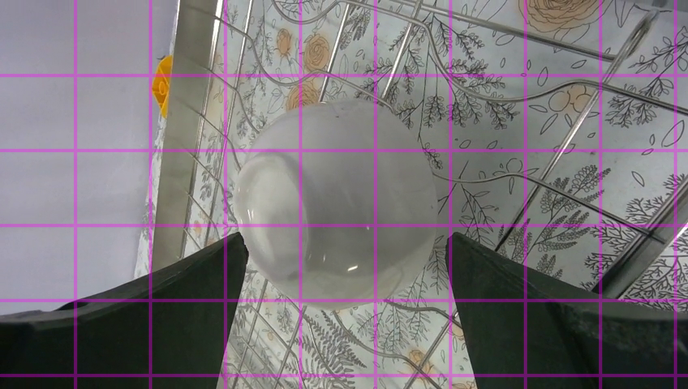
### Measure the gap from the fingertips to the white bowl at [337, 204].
~0.8 in

